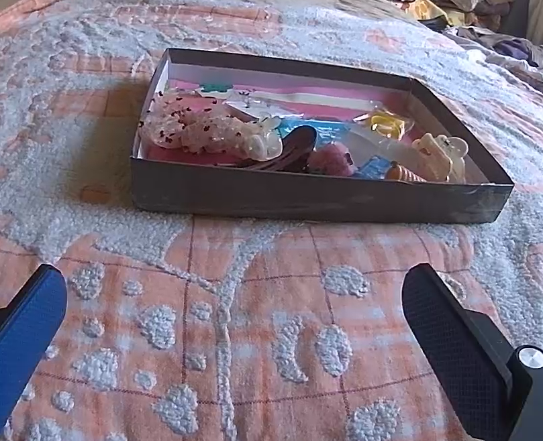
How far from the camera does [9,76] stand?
0.386 metres

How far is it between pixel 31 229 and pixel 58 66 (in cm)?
28.7

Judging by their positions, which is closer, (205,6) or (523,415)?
(523,415)

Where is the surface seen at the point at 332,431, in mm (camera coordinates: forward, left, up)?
(179, -31, -102)

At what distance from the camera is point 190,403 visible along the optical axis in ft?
0.580

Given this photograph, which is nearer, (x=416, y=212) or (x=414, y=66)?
(x=416, y=212)

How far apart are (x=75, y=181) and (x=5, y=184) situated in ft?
0.177

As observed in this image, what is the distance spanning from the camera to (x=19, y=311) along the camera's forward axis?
7.9 centimetres

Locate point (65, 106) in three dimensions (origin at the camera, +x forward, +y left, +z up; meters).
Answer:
(0.346, 0.195, 0.104)

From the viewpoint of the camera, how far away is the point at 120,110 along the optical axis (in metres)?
0.358

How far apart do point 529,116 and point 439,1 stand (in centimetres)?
131.9

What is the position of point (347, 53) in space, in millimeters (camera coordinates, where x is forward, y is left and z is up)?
(624, -127, 266)

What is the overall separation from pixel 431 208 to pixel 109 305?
0.754 ft

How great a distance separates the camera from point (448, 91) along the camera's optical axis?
0.554 m

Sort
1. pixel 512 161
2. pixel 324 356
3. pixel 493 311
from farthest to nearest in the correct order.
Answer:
pixel 512 161
pixel 493 311
pixel 324 356

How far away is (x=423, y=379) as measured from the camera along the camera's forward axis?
0.678ft

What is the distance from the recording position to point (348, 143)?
35.2 centimetres

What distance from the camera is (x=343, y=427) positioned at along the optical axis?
0.181m

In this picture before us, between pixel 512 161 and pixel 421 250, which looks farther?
pixel 512 161

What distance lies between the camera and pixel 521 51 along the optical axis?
4.243ft

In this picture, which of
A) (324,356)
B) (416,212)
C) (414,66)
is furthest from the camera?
(414,66)

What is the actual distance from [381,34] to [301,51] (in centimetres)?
27.8

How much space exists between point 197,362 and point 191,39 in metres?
0.485
